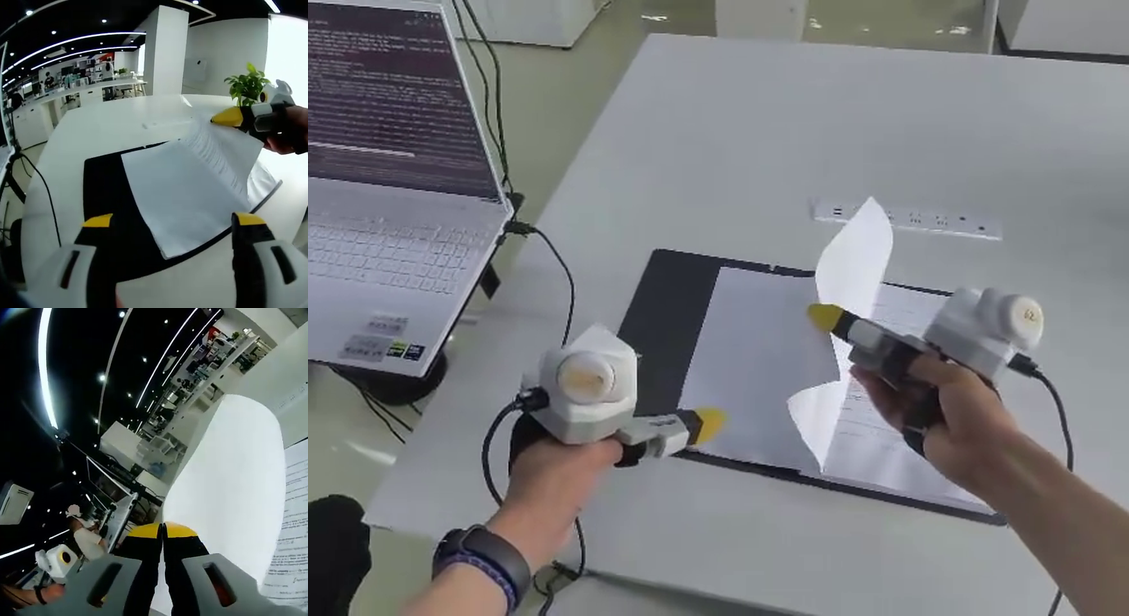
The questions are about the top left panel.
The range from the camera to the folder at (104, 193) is 26.8 cm.
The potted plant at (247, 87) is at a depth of 63.1 cm.
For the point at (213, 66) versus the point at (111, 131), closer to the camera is the point at (111, 131).
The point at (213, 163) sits 32.5 cm from the camera.
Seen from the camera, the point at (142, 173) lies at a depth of 31.4 cm.
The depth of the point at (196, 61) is 272.2 cm.
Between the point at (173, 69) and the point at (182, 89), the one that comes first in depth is the point at (173, 69).
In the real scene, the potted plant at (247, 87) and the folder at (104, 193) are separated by 93.1 cm, point to point.
